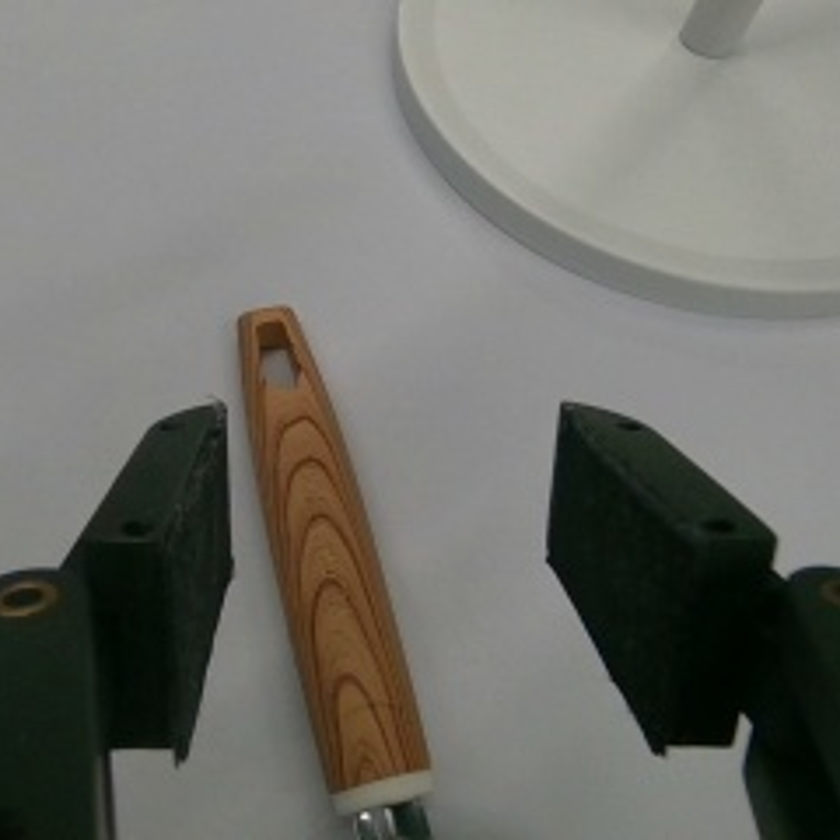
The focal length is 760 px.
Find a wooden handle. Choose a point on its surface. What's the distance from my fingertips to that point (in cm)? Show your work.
Where the fingertips would meet: pixel (380, 470), depth ≈ 11.4 cm
Wooden handle: pixel (327, 561), depth ≈ 16.2 cm
Ahead = object depth − fingertip depth = 16.2 − 11.4 = 4.8 cm
Right of the fingertips ≈ -0.7 cm
Down from the fingertips ≈ 2.3 cm
Distance = √(ahead² + right² + down²) = √(4.8² + (-0.7)² + 2.3²) = 5.4 cm
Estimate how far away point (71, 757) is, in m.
0.052
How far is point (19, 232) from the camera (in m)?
0.227
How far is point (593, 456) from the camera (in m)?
0.090
